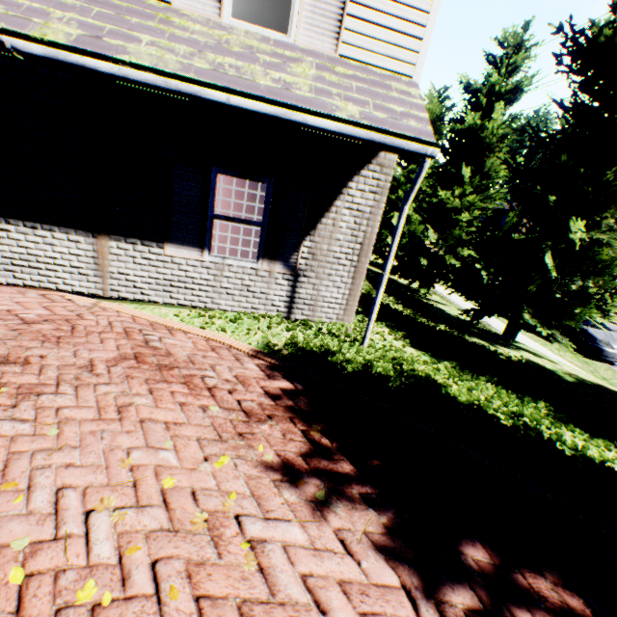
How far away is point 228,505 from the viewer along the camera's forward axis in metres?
2.40

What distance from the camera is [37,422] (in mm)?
2859

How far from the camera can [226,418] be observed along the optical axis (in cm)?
329

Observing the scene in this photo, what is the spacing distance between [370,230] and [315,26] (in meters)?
3.20

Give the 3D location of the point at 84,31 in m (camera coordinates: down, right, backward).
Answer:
(-3.20, -2.58, -3.56)

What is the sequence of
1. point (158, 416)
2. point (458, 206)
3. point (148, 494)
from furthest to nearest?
point (458, 206)
point (158, 416)
point (148, 494)

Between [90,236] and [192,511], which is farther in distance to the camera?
[90,236]

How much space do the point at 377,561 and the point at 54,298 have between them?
6138mm

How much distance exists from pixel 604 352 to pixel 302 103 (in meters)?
14.3

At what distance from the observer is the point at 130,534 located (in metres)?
2.10

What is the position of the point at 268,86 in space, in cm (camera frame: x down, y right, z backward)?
(-283, -51, -394)

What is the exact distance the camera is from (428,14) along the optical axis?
4.74 m

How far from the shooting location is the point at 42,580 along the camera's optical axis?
5.93 ft

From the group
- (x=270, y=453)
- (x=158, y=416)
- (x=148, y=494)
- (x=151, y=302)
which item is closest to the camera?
(x=148, y=494)

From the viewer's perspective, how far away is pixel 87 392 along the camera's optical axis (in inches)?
131

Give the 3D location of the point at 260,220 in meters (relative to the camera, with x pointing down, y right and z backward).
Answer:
(-2.68, -1.45, -9.38)

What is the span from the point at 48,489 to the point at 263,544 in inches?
65.4

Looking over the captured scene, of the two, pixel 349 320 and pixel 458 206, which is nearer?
pixel 349 320

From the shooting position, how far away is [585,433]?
203 inches

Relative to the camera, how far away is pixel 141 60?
3557 mm

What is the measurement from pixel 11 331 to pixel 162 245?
2.41 m

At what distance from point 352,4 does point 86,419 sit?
6.43m

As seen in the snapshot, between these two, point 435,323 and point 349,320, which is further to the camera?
point 435,323
